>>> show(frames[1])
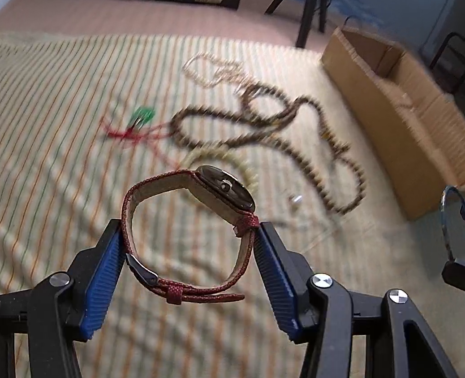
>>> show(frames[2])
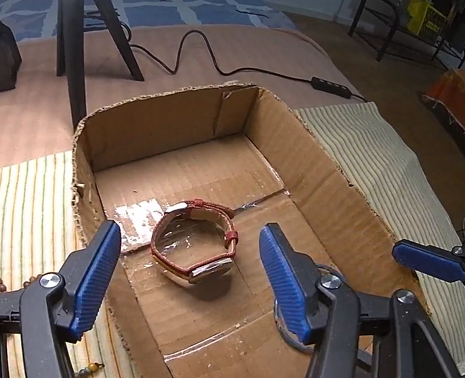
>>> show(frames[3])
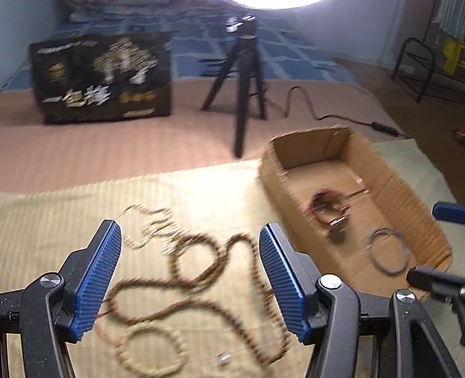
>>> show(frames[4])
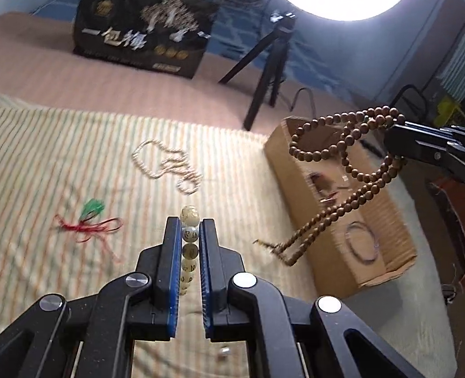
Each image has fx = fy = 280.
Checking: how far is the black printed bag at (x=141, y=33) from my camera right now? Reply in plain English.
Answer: 38.9 cm or so.
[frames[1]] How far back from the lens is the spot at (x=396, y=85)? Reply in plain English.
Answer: 38.4 cm from the camera.
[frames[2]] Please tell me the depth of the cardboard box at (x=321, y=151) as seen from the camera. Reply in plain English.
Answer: Around 21.0 cm.
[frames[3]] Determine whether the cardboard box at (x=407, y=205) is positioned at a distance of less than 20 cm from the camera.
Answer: No
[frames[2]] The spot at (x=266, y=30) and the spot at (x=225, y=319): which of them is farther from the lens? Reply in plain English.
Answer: I think the spot at (x=266, y=30).
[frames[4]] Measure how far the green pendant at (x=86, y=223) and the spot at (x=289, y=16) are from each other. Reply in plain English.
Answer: It comes to 40.4 cm.
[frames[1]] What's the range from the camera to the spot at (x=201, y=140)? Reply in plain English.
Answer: Roughly 23.5 cm.
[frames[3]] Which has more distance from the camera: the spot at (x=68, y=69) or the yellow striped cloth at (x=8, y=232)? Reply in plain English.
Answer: My answer is the spot at (x=68, y=69).
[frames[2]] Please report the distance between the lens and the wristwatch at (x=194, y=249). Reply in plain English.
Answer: Approximately 19.8 cm.
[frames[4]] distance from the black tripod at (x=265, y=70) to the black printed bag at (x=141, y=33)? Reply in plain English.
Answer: Approximately 21.5 cm.
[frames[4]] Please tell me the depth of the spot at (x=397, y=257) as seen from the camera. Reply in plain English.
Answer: Somewhere near 36.4 cm.
